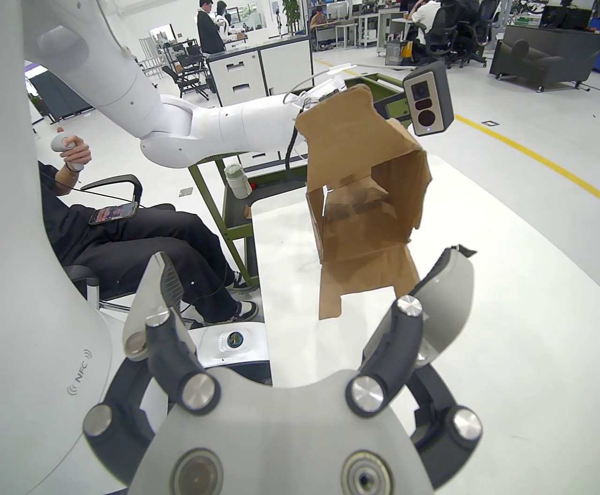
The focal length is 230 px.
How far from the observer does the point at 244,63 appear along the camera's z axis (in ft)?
4.606

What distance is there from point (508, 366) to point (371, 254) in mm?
335

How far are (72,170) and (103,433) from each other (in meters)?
0.941

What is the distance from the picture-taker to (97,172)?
250.0cm

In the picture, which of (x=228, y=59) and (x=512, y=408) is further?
(x=228, y=59)

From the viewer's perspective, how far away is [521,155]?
5.498ft

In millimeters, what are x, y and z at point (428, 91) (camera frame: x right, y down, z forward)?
(145, -152, 215)

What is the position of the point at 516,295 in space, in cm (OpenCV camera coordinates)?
(40.5, 9.5, 36.1)

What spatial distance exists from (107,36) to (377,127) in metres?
0.339

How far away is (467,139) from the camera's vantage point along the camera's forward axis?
77.66 inches

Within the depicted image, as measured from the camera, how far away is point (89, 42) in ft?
0.759

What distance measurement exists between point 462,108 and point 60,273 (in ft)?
11.577

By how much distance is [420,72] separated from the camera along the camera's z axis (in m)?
0.210

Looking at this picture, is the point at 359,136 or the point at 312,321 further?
the point at 312,321

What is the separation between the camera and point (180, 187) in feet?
6.876

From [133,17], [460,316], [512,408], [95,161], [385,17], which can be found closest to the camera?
[460,316]

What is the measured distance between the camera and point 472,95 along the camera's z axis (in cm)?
260.7
